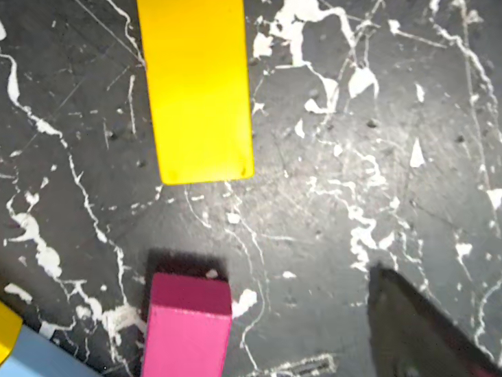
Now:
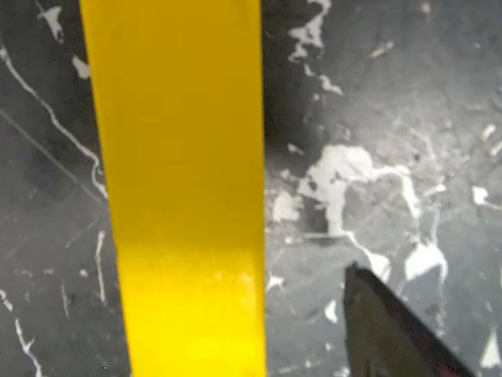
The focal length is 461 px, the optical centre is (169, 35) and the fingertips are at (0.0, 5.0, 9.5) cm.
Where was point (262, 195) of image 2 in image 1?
[244, 34]
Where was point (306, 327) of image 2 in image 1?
[281, 144]
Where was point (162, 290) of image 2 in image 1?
[178, 90]
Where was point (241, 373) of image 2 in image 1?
[236, 158]
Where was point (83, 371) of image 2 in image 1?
[120, 197]
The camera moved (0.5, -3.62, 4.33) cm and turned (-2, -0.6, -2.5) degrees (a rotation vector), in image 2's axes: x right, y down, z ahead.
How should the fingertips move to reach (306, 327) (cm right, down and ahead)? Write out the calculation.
Same point in image 1: (281, 144)
Lens distortion: small
Corrected for the turn = (281, 144) rotated by (2, 0.6, 2.5) degrees = (281, 132)
Disparity in y = 132 - 327 = -195 px
Pixels from centre = 132 - 35 = 97 px
Depth = (focal length * move down - pixels from centre * move ahead) / disparity = (461 * (-3.62) - 97 * 4.33) / (-195) = (-1668.82 - 420.01) / (-195) = -2088.83 / (-195) = 10.7 cm
Right of the camera ~ 3.2 cm
Down from the camera ~ 6.3 cm
From the fingertips = (right, down, depth) - fingertips = (3.2, 6.3, 10.7) - (0.0, 5.0, 9.5) = (3.2, 1.3, 1.2) cm
If I closed now, would that point be between the fingertips? maybe
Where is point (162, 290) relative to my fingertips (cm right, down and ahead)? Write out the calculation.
Same point in image 1: (178, 90)
Lens distortion: small
Corrected for the turn = (178, 90) rotated by (2, 0.6, 2.5) degrees = (181, 74)
Disparity in y = 74 - 290 = -216 px
Pixels from centre = 74 - 35 = 39 px
Depth = (focal length * move down - pixels from centre * move ahead) / disparity = (461 * (-3.62) - 39 * 4.33) / (-216) = (-1668.82 - 168.87) / (-216) = -1837.69 / (-216) = 8.5 cm
Right of the camera ~ -0.1 cm
Down from the camera ~ 4.4 cm
From the fingertips = (right, down, depth) - fingertips = (-0.1, 4.4, 8.5) - (0.0, 5.0, 9.5) = (-0.1, -0.6, -1.0) cm
If I closed now, would that point be between the fingertips? maybe
